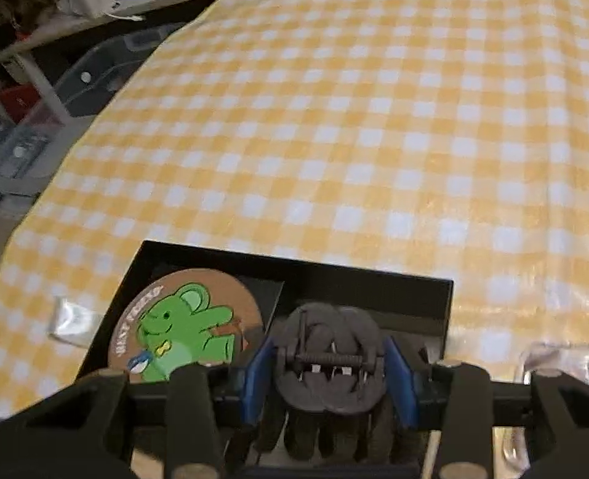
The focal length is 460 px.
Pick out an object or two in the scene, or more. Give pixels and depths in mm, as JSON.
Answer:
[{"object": "black tray", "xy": [437, 296], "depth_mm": 227}]

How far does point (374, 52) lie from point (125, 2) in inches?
22.58

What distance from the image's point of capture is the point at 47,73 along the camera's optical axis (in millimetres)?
994

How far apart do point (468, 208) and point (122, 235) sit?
287 millimetres

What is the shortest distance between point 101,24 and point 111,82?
123 mm

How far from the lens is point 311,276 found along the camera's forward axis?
254 millimetres

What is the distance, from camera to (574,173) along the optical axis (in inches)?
11.63

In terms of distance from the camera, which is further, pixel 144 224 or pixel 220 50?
pixel 220 50

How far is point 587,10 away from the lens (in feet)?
1.239

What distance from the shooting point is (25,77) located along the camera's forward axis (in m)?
1.009

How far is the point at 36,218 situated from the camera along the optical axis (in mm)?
425

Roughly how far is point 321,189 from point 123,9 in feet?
2.101

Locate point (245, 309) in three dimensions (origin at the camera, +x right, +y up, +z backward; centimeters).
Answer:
(-2.7, -3.9, -25.1)

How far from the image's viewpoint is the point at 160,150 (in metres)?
0.432

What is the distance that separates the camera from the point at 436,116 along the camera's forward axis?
0.362 m

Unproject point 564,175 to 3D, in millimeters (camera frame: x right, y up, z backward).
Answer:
(200, 47, -296)

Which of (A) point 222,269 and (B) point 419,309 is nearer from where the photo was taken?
(B) point 419,309
